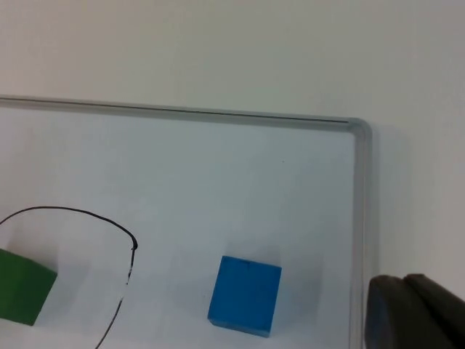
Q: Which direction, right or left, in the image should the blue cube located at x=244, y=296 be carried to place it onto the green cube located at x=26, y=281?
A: Left.
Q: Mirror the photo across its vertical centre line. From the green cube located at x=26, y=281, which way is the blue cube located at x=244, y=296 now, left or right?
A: Left.
